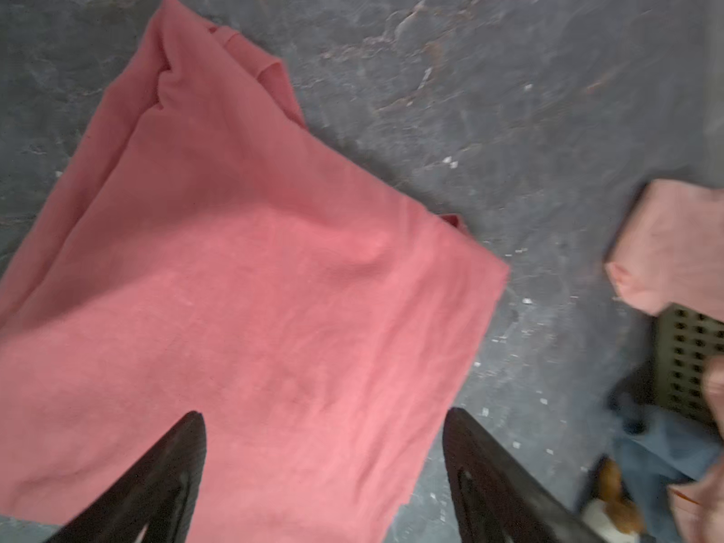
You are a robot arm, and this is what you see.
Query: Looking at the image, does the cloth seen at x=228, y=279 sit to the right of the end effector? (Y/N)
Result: N.
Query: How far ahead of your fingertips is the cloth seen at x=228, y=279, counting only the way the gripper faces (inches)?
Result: Approx. 2.9 inches.
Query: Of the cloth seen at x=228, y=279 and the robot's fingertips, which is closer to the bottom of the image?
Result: The robot's fingertips.
